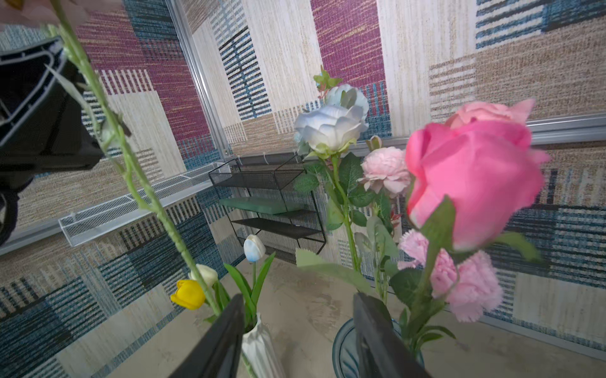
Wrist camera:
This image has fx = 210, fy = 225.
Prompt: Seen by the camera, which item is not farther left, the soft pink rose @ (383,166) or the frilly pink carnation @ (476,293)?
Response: The frilly pink carnation

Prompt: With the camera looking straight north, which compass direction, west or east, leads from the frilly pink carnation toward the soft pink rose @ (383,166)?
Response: West

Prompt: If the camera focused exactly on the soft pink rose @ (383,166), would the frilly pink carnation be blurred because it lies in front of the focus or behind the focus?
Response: In front of the focus

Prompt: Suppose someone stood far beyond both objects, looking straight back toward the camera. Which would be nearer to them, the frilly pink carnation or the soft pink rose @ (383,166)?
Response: The soft pink rose

